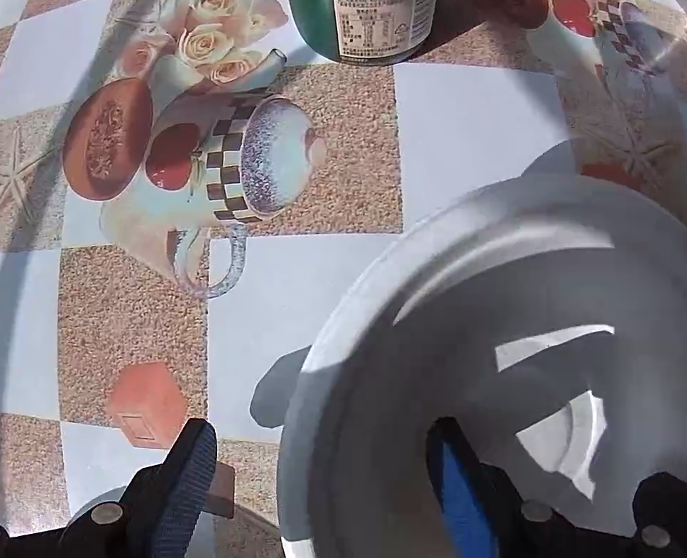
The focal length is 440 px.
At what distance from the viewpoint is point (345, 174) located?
0.136 meters

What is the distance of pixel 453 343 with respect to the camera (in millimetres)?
113

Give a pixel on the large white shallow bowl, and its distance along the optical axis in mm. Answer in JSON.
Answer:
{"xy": [529, 399], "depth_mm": 120}

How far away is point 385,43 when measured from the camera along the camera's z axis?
0.416 feet

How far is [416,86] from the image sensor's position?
141 millimetres

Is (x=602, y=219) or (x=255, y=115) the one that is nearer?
(x=602, y=219)

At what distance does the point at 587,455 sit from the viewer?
4.59 inches

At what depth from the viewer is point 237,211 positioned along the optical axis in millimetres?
136

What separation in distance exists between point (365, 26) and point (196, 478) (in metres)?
0.132

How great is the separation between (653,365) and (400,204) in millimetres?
95

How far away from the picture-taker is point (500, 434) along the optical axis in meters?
0.119

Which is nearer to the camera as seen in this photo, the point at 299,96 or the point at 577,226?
the point at 577,226

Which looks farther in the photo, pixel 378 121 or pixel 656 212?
pixel 378 121

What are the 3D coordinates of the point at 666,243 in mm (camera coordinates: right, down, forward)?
(80, -10, 87)

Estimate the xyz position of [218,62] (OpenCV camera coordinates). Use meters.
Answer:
(-0.045, -0.082, 0.145)

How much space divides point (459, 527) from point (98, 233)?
0.142 meters

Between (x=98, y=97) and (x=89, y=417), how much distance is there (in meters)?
0.121

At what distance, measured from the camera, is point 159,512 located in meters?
0.070
